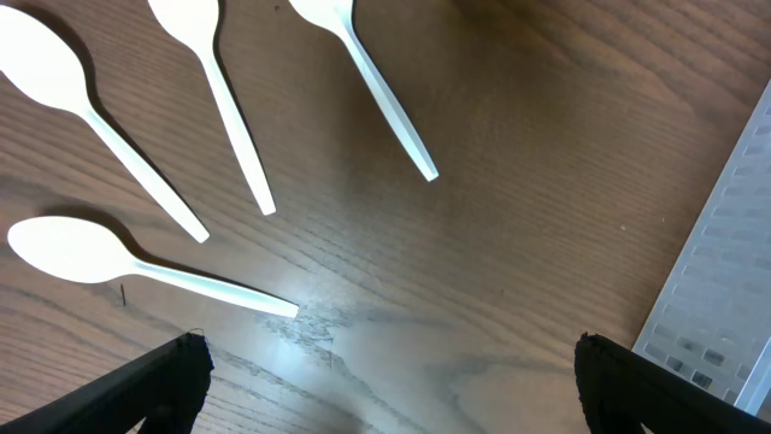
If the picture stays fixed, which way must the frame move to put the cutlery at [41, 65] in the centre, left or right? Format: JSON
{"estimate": "left"}
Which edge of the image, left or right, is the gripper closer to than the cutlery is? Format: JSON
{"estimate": "right"}
